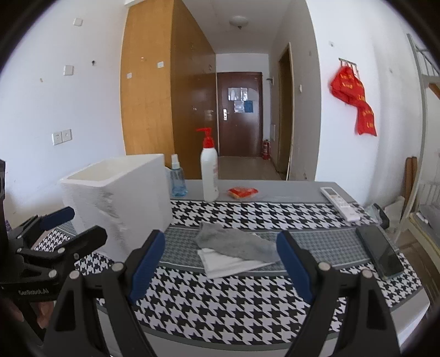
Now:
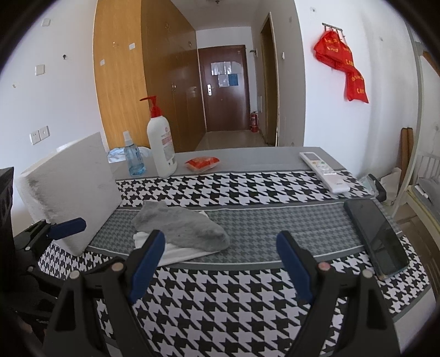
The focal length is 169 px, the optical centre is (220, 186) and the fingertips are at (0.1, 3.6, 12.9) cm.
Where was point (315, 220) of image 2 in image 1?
[336, 241]
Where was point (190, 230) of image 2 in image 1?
[251, 247]
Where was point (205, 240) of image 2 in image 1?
[264, 255]
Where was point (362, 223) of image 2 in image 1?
[370, 244]
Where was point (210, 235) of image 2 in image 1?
[268, 251]
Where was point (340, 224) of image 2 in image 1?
[353, 244]
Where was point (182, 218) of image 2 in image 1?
[240, 238]
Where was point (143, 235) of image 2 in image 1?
[208, 251]
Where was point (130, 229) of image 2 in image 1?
[190, 246]
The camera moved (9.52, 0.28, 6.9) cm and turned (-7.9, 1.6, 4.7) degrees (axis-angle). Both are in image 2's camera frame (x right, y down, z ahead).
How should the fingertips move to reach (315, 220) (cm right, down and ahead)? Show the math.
In image 1: (336, 241)
Lens distortion: too large to triangulate
Depth by eye: about 23.0 cm
Right of the camera: about 14.8 cm
Down from the camera: about 5.3 cm
Offset = (right, down, depth) - fingertips = (14.8, 5.3, 23.0) - (0.1, 3.6, 12.9) = (14.7, 1.7, 10.1) cm
Between the fingers? no
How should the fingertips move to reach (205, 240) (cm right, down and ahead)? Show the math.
In image 1: (264, 255)
Lens distortion: too large to triangulate
Depth by eye: about 20.6 cm
Right of the camera: about -1.9 cm
Down from the camera: about 6.9 cm
Offset = (right, down, depth) - fingertips = (-1.9, 6.9, 20.6) - (0.1, 3.6, 12.9) = (-2.0, 3.3, 7.7) cm
Between the fingers? no
